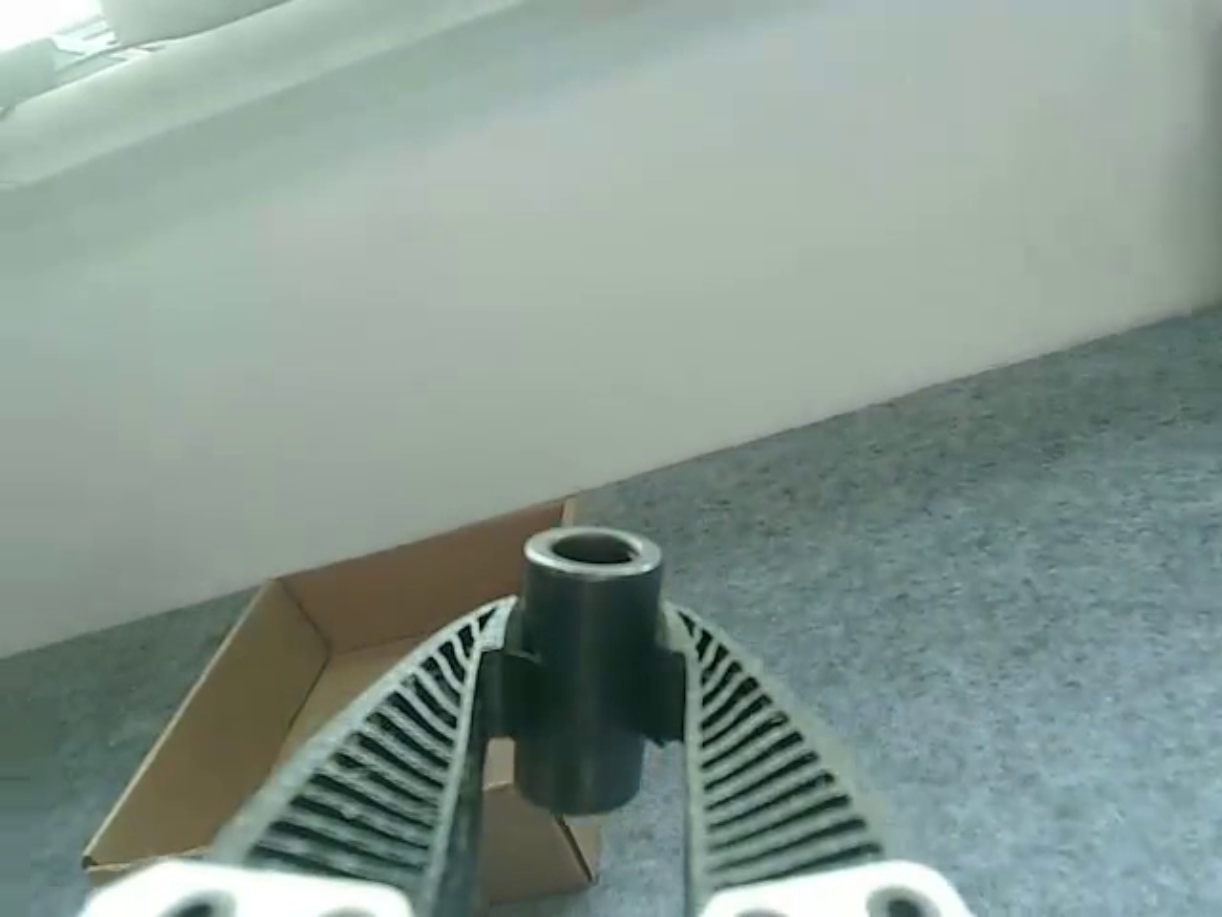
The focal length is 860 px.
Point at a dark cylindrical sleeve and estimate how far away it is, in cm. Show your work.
Location: (589, 700)
Edge pixels: (579, 811), (594, 529)
Size in pixels = sqrt((594 - 579)**2 + (811 - 529)**2) = 282 px
Physical size ~ 3.8 cm
Distance from the camera = focal length * physical size / size in pixels = 860 * 3.8 / 282 = 11.6 cm
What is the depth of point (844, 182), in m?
0.412
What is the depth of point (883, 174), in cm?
41.1
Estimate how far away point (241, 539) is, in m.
0.505
